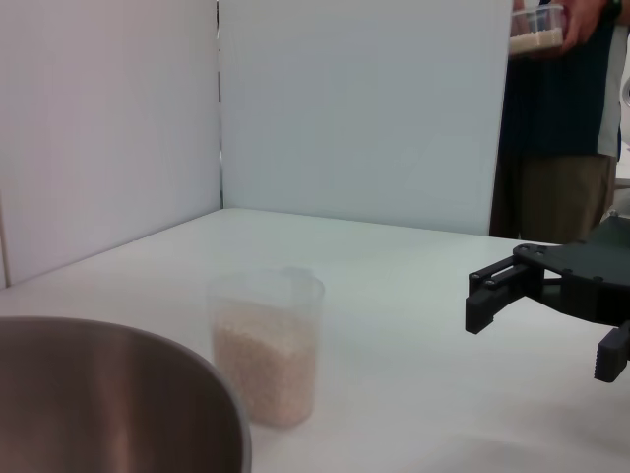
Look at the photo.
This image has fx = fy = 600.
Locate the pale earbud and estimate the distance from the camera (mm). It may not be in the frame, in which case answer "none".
none
What's the camera's distance to the point at (136, 336)?
309 mm
